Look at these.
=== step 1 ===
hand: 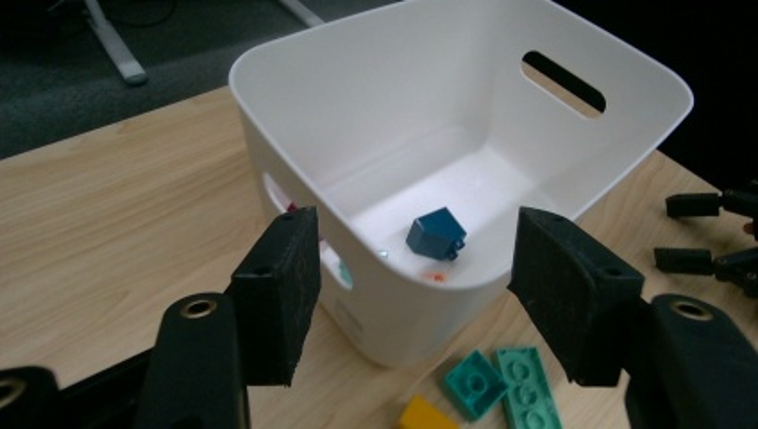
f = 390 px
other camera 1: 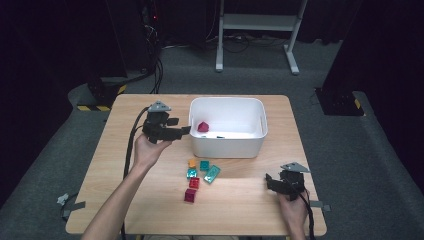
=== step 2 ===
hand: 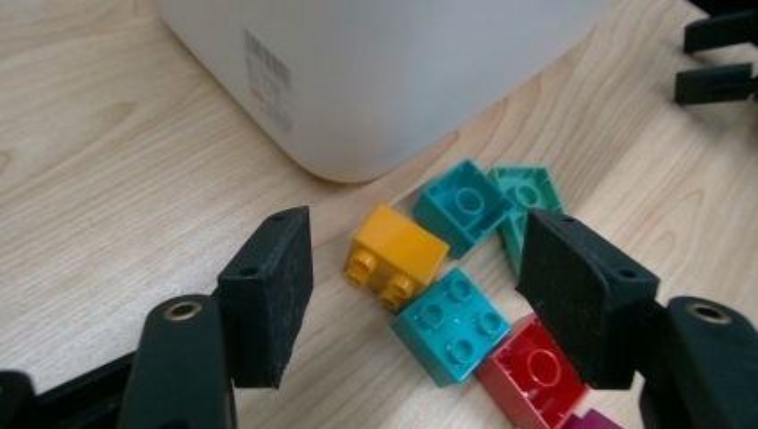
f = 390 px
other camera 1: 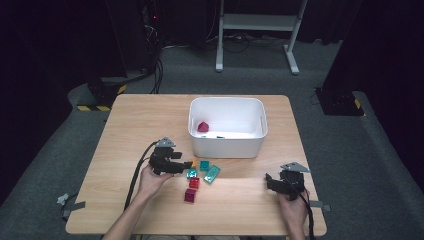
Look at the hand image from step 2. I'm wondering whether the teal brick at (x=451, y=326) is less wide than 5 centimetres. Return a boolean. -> True
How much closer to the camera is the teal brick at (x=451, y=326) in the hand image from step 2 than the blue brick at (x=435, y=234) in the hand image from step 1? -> 14.8 centimetres
